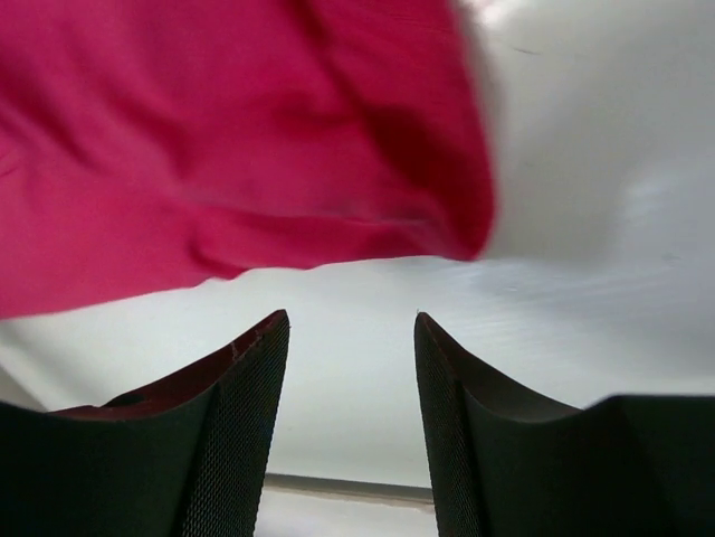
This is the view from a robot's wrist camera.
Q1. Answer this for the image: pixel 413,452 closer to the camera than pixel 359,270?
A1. No.

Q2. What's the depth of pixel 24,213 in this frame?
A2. 282 millimeters.

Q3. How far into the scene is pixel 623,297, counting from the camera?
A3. 135 millimeters.

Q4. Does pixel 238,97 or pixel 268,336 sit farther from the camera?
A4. Pixel 238,97.

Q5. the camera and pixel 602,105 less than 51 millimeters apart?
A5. No.

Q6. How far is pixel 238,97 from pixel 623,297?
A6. 142 millimeters.

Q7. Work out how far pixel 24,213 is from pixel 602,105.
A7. 332 millimeters.

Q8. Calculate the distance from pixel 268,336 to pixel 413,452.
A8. 158 millimeters.

